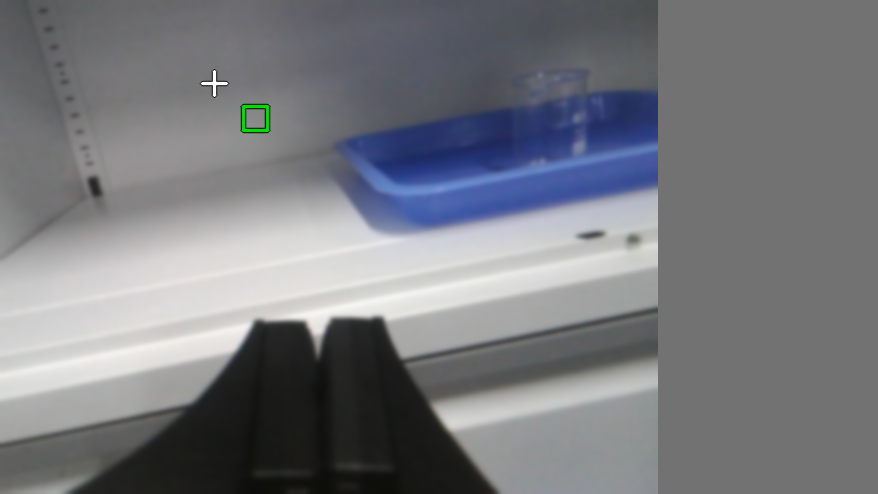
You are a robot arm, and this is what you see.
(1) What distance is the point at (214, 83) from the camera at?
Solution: The point at (214, 83) appears at a camera distance of 0.616 metres.
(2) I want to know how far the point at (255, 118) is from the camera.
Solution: The range from the camera to the point at (255, 118) is 0.633 metres.
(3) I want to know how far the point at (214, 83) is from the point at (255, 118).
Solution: The direct distance between the point at (214, 83) and the point at (255, 118) works out to 0.063 metres.
